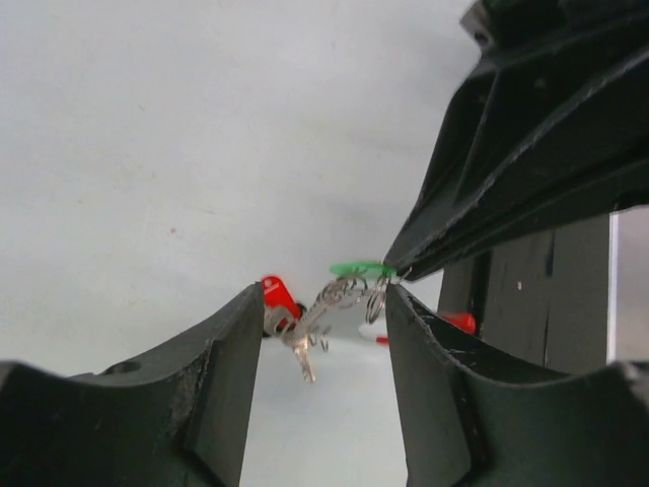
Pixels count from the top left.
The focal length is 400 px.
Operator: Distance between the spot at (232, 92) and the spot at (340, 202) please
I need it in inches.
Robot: ~6 inches
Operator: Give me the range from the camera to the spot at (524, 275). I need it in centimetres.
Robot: ~37 centimetres
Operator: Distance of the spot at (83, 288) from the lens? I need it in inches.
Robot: ~13 inches
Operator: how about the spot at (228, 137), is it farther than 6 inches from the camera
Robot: yes
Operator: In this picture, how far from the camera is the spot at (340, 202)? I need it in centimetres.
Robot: ~38 centimetres
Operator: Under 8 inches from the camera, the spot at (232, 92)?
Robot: no
